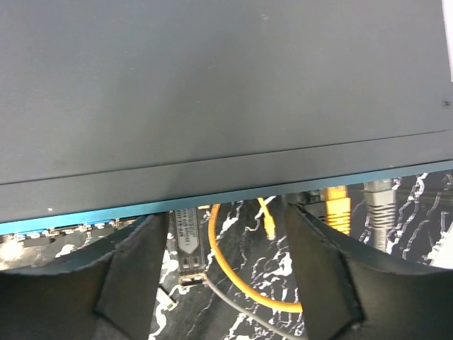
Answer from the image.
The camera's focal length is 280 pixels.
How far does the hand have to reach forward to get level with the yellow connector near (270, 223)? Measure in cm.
14.8 cm
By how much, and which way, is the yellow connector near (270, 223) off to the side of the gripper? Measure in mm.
right by 69 mm
